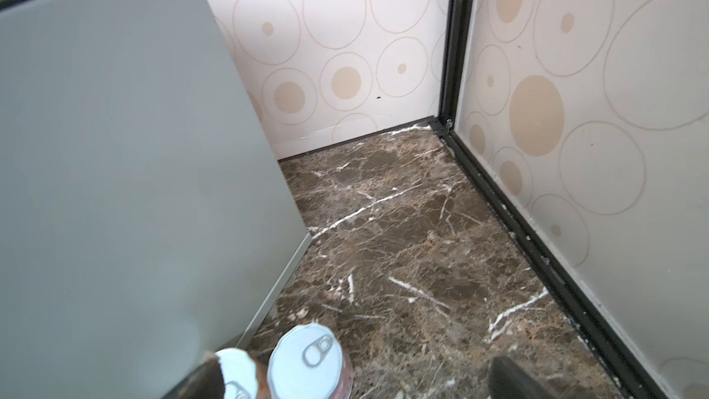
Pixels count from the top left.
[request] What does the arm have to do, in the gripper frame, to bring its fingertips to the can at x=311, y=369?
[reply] left 0.041 m, down 0.158 m, forward 0.115 m
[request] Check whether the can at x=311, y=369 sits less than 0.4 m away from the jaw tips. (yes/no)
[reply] yes
